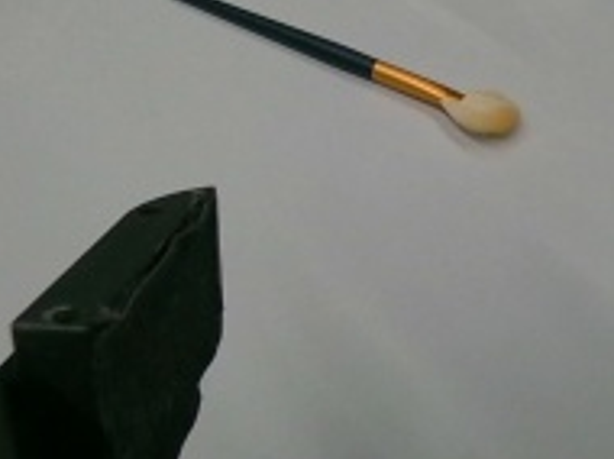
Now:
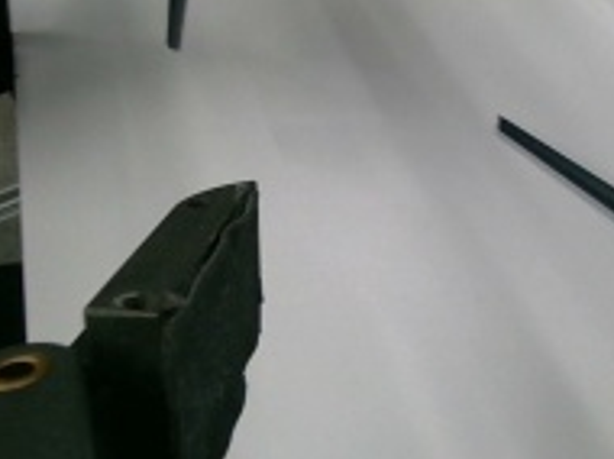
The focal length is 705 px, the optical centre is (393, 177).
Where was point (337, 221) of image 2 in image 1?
[6, 77]
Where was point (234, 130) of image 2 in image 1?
out of view
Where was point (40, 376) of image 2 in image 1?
on the gripper
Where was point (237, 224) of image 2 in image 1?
on the gripper
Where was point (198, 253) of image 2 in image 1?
on the gripper
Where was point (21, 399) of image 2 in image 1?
on the gripper
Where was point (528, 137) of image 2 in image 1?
out of view
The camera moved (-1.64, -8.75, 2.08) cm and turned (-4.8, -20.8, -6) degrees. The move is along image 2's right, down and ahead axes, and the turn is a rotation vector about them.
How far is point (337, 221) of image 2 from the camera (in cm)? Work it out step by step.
Match in image 1: (6, 77)
Lens distortion: small
Corrected for the turn = (6, 77) rotated by (4.8, 20.8, 6) degrees = (304, 7)
Disparity in y = 7 - 221 = -214 px
Pixels from centre = 7 - 177 = -170 px
Depth = (focal length * move down - pixels from centre * move ahead) / disparity = (705 * (-8.75) - (-170) * 2.08) / (-214) = (-6168.75 - (-353.6)) / (-214) = -5815.15 / (-214) = 27.2 cm
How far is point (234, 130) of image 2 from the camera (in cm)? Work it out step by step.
Match in image 1: out of view, so can't triangulate
Depth: about 31.3 cm
